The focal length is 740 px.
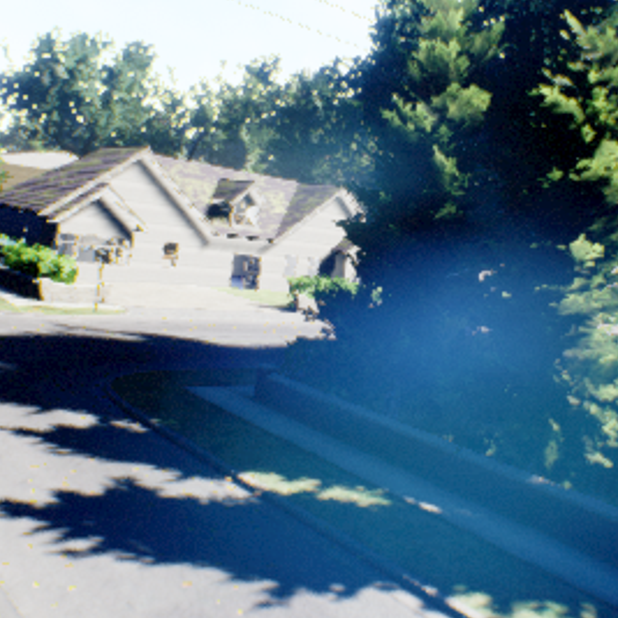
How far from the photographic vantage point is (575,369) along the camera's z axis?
43.4ft

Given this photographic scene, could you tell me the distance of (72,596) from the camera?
9135 mm

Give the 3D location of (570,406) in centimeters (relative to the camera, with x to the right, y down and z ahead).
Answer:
(484, 175, 1340)

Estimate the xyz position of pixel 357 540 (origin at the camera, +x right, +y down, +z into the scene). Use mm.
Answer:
(771, 3351, 11209)

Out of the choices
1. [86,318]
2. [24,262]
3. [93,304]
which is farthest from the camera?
[24,262]

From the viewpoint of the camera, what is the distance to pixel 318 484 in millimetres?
13388

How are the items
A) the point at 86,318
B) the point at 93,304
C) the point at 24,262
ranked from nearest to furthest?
the point at 86,318, the point at 93,304, the point at 24,262

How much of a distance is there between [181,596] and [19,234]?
3794 cm

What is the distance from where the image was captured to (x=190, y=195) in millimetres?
48240

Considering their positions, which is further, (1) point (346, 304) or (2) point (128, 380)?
(2) point (128, 380)

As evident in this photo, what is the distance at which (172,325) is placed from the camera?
29.9m

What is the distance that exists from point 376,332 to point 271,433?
312 centimetres

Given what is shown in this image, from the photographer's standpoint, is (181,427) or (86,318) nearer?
(181,427)

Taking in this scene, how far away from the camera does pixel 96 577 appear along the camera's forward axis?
9.61m

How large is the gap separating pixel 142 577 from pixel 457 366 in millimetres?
9207

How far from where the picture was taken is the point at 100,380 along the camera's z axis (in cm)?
1947

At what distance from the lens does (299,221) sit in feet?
165

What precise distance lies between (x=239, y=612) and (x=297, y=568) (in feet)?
4.76

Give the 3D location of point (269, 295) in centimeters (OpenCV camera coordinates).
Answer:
(-228, -104, 4724)

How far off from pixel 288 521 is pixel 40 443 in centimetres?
519

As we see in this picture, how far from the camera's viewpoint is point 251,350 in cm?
2652

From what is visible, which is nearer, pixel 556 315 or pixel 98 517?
pixel 98 517

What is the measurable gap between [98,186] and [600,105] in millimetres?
33200
